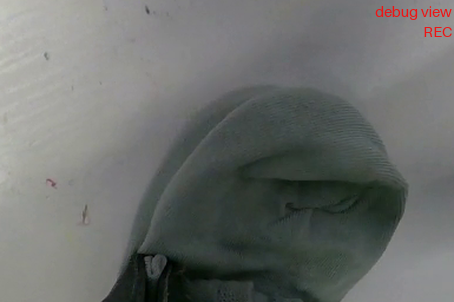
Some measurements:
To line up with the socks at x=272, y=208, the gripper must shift right.
